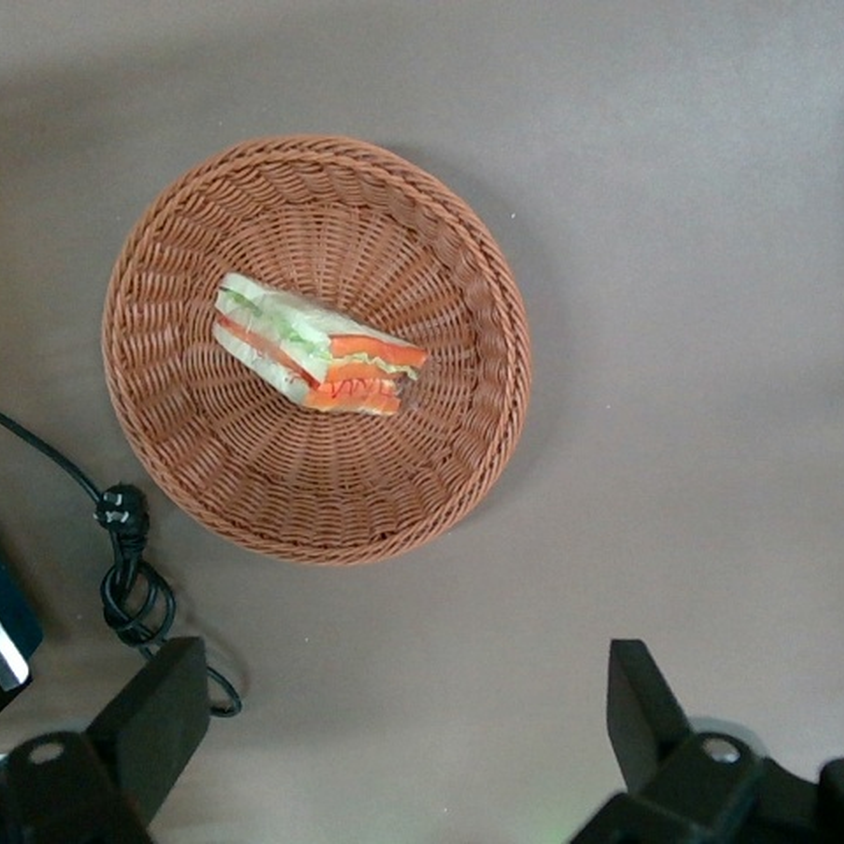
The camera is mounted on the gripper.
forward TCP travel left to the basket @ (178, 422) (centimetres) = 34.6
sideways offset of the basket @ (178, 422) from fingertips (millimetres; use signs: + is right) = -197
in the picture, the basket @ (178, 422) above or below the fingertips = above
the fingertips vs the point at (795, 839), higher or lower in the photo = higher
